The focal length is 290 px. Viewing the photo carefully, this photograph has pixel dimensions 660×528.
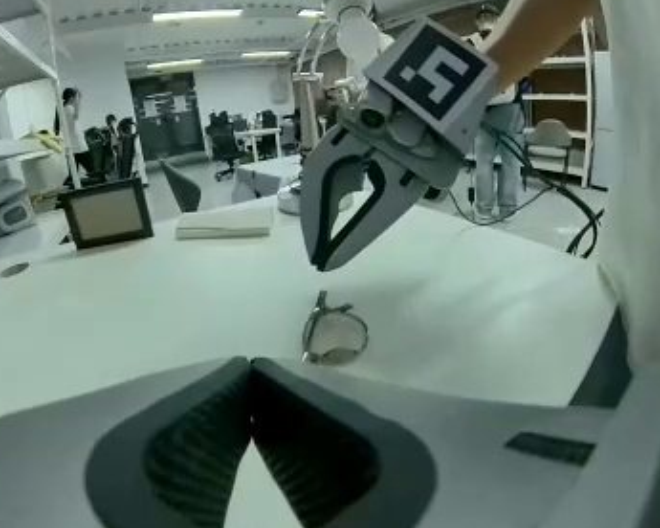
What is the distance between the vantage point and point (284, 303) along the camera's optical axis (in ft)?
0.952

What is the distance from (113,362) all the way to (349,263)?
270 millimetres

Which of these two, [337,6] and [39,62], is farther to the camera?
[39,62]

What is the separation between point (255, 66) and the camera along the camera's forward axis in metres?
4.034

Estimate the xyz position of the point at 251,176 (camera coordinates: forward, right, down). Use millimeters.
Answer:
(1607, -451, -513)

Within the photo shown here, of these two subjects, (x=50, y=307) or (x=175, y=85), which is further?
(x=175, y=85)

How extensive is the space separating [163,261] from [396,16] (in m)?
5.977

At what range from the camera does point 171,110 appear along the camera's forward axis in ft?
12.221

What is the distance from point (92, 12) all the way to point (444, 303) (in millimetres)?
4753

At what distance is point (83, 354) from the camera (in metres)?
0.202

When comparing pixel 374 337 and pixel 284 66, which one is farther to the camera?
pixel 284 66

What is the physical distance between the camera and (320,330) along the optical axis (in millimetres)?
252

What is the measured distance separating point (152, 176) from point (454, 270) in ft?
16.173

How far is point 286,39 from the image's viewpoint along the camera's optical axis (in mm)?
4123

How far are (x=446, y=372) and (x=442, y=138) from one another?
167 mm

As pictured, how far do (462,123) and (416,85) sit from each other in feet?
0.131

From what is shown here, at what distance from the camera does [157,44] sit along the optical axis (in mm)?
3269

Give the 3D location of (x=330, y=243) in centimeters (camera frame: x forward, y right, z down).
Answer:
(22.5, 0.0, -1.5)

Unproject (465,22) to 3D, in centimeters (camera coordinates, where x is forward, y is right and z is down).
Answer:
(378.5, 252.5, -375.1)

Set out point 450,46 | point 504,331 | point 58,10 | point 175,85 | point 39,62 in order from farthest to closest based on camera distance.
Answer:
point 175,85 → point 58,10 → point 39,62 → point 504,331 → point 450,46

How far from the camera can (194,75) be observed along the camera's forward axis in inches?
145.31

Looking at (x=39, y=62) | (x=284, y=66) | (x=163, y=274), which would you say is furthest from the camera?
(x=284, y=66)

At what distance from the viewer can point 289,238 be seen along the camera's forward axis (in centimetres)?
42.6
